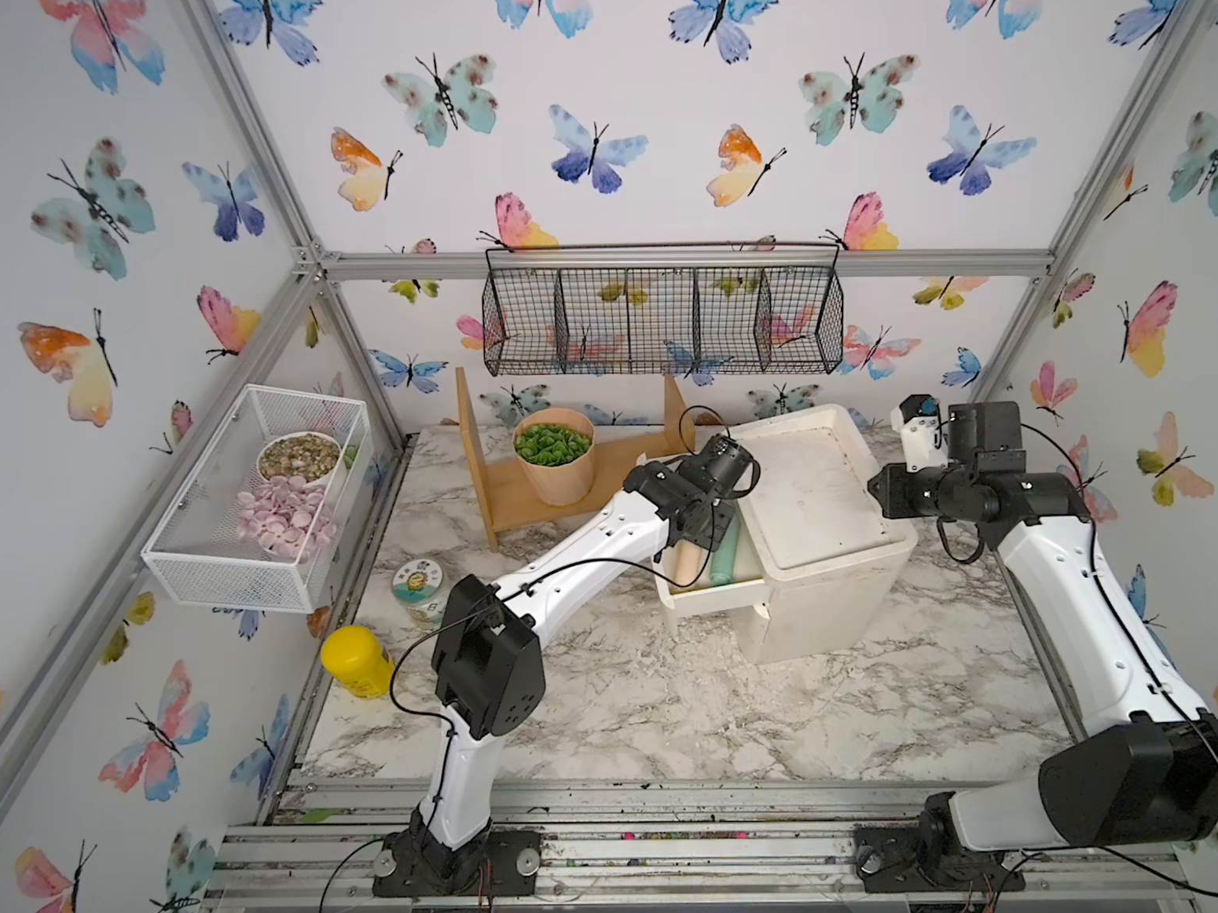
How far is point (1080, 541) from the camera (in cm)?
50.5
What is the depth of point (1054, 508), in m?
0.528
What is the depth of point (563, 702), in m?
0.890
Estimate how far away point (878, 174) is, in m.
0.880
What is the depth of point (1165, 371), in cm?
77.2
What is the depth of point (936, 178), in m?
0.881
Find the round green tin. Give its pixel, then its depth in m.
(417, 580), 0.924 m
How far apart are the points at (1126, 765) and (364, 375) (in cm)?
117.6
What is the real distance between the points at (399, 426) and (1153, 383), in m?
1.275
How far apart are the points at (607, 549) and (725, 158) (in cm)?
64.3
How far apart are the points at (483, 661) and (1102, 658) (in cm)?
49.8
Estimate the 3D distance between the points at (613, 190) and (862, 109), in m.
0.364
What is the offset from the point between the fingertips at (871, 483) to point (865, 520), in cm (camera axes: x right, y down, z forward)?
-1.4, 5.0, -1.5
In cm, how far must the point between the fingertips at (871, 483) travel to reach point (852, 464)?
5.7
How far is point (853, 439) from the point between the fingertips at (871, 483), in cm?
7.8
